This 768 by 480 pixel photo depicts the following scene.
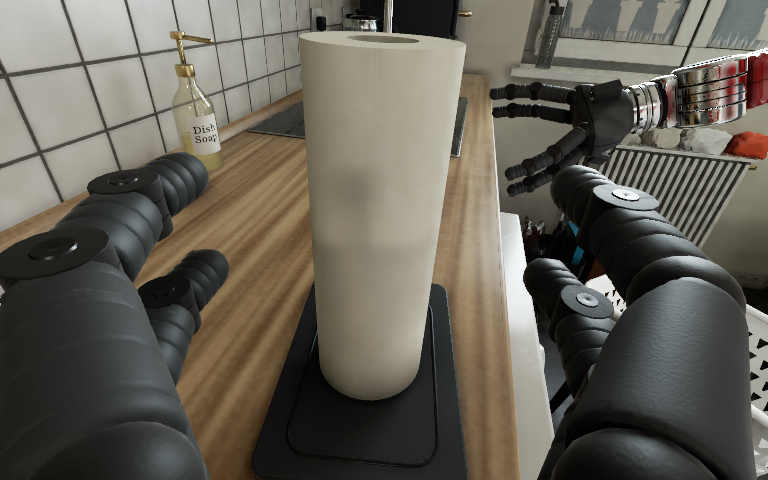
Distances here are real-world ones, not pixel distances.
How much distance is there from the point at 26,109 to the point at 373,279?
0.521 meters

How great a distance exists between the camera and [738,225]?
1.861m

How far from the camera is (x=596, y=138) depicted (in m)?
0.473

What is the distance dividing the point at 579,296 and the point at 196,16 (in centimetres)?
85.2

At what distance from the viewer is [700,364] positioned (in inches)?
2.05

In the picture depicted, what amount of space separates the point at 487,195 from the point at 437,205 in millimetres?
458

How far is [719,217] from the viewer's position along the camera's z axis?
1.728m

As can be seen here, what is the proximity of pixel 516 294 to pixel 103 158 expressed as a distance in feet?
2.116

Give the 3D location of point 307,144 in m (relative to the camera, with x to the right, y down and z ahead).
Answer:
(-0.045, -0.056, 0.223)

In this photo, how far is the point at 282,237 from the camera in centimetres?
52.1

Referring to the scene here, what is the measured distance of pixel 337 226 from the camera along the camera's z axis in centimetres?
22.7

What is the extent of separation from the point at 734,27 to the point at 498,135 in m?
1.012

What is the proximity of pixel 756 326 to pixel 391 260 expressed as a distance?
50.69 inches

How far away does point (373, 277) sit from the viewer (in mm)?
240

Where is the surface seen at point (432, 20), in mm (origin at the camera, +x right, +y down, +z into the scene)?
(182, -824, 1434)

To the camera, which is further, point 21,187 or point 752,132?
point 752,132

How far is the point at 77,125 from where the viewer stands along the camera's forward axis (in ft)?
1.746

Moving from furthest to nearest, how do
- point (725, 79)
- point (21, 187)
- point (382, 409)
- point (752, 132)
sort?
1. point (752, 132)
2. point (21, 187)
3. point (725, 79)
4. point (382, 409)

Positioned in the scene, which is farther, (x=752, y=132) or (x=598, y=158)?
(x=752, y=132)

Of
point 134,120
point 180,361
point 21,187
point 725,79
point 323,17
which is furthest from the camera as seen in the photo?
point 323,17

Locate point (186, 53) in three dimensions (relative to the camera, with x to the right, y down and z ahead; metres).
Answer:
(-0.368, -0.347, 0.711)

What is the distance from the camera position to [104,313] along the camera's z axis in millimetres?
58

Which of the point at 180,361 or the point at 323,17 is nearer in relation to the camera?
the point at 180,361
